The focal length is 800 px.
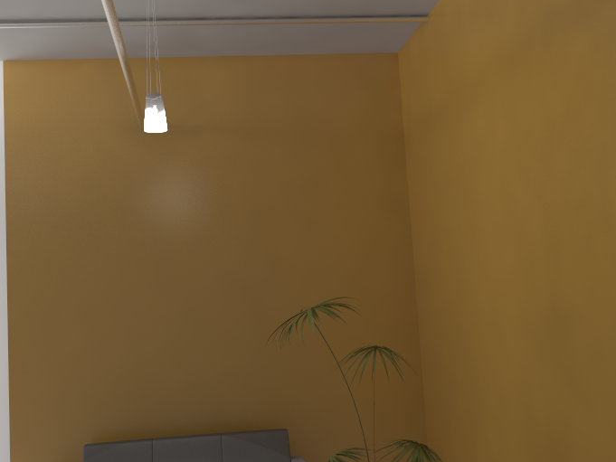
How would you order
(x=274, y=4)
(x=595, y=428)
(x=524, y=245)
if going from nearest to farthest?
(x=595, y=428), (x=524, y=245), (x=274, y=4)

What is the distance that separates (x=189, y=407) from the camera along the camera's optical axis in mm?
7826

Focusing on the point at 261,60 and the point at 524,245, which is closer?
the point at 524,245

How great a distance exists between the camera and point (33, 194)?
7800mm

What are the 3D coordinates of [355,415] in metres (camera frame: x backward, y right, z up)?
(-8.05, 0.47, -1.83)

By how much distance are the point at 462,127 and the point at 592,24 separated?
2.20m

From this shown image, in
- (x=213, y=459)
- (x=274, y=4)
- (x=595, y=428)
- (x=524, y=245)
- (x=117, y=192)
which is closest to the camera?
(x=595, y=428)

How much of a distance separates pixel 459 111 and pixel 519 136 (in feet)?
4.08

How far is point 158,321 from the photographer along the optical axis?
7.86 meters

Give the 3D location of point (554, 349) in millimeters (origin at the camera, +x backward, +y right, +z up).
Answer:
(-5165, 1565, -753)

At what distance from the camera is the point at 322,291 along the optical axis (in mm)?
8117

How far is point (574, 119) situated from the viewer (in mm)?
4721

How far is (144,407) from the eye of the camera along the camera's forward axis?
25.5 ft

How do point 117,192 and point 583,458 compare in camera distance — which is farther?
point 117,192

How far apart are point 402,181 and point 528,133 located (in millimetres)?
3023

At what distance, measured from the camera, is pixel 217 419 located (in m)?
7.85

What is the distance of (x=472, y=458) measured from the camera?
22.3 feet

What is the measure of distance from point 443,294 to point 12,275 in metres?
4.11

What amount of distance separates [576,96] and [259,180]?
4.03 meters

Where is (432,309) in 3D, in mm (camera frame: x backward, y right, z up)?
(-7709, 1190, -749)

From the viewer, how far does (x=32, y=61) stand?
7924 millimetres

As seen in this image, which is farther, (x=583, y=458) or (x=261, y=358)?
(x=261, y=358)

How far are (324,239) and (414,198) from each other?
100cm
